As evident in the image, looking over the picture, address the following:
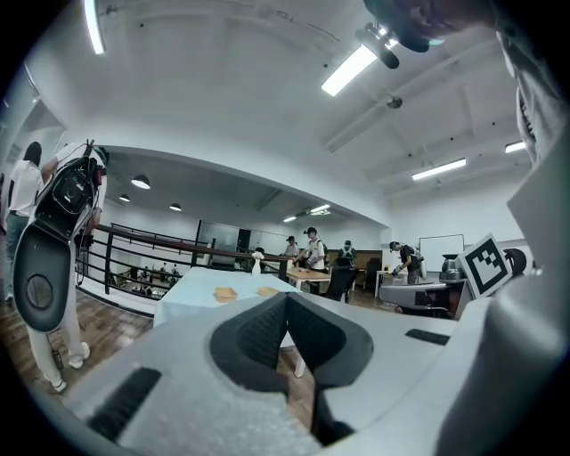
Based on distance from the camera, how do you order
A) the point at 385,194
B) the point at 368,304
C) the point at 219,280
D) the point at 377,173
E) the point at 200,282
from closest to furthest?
the point at 200,282 → the point at 219,280 → the point at 368,304 → the point at 377,173 → the point at 385,194

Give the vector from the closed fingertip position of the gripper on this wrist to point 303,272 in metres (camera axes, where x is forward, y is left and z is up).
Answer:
(2.213, -0.332, -0.769)

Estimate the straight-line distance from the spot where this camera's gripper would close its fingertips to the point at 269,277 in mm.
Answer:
1548

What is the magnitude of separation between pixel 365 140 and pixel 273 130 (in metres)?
1.991

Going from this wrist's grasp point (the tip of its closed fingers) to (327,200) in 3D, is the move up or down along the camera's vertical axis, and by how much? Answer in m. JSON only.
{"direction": "up", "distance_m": 0.560}

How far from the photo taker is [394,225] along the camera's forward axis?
3587 mm

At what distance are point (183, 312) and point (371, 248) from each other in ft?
17.013

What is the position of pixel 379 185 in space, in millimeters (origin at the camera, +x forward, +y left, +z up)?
(3659, -3034, 1317)

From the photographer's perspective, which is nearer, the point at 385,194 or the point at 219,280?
the point at 219,280

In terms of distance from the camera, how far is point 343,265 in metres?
1.664

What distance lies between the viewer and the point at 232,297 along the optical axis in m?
0.692

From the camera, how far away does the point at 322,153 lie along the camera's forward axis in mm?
2672

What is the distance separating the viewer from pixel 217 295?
2.281ft

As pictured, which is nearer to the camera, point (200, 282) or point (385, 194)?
point (200, 282)

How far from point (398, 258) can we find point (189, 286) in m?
4.854

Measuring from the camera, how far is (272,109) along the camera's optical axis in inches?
85.53

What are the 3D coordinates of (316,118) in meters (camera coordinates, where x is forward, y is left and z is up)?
(2.201, -0.641, 2.163)

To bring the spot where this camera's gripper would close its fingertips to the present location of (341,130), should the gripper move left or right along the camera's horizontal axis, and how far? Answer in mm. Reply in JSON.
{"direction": "right", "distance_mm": 1203}

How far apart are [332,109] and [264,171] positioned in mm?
1809

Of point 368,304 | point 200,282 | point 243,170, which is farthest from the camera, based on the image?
point 368,304

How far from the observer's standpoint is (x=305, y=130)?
2544mm

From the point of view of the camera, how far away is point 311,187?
7.683ft

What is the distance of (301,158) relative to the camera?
237.3cm

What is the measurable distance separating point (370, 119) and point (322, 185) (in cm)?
156.2

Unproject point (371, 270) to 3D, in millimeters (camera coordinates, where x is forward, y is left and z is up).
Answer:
(4066, -3027, -1498)

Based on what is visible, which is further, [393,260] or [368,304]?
[393,260]

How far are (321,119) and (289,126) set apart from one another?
663 millimetres
